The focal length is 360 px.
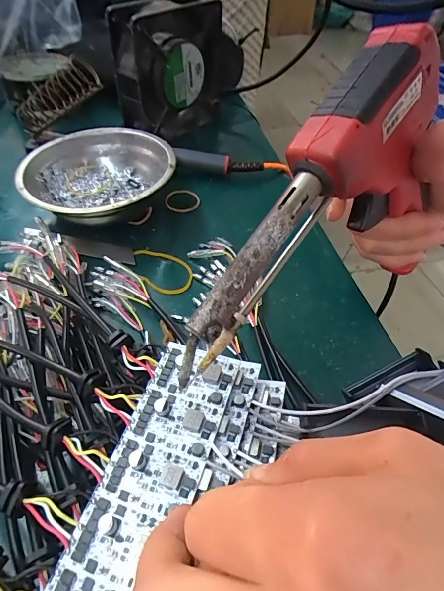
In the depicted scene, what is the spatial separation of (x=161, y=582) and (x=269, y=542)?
0.127 feet

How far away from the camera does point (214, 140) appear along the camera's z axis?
467mm

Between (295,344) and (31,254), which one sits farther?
(31,254)

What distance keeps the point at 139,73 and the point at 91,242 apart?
183 millimetres

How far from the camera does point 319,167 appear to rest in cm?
15.1

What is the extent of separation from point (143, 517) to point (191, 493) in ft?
0.067

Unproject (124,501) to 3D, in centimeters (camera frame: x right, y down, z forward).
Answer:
(-4.0, 8.4, 14.8)

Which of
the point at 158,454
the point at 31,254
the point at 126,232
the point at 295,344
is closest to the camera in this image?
the point at 158,454

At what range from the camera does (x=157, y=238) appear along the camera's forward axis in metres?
0.311

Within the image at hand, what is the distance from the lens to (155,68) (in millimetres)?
358

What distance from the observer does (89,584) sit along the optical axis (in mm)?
131

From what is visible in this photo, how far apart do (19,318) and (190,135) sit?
0.313 metres

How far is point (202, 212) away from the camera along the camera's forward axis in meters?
0.338

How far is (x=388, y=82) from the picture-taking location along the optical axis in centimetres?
15.2

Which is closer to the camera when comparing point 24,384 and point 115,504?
point 115,504

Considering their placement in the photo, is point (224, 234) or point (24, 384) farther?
point (224, 234)

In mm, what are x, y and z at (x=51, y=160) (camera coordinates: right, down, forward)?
(-158, -125, 335)

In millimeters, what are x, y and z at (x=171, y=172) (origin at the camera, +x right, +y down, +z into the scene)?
(-42, -101, 298)

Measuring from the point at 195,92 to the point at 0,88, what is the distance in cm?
24.9

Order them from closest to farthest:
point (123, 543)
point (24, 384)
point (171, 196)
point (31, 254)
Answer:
point (123, 543) < point (24, 384) < point (31, 254) < point (171, 196)

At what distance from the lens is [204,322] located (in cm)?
14.3

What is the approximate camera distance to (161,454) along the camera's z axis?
0.159m

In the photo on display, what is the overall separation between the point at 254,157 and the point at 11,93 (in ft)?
1.036
